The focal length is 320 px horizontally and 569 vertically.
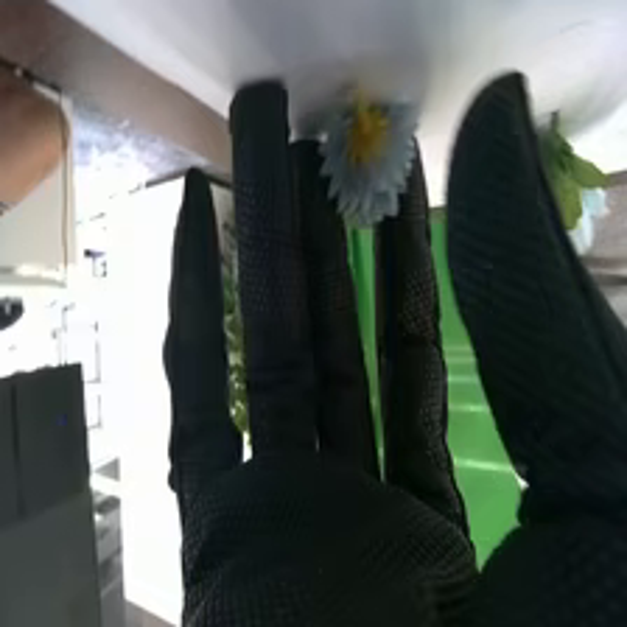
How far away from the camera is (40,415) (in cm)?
60.0

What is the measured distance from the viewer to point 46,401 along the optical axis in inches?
23.98

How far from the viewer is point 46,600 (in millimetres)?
584

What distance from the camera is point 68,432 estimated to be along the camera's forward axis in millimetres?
633

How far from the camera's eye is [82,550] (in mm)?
636

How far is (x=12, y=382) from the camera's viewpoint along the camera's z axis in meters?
0.574

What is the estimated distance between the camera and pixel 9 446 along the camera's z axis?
0.562m
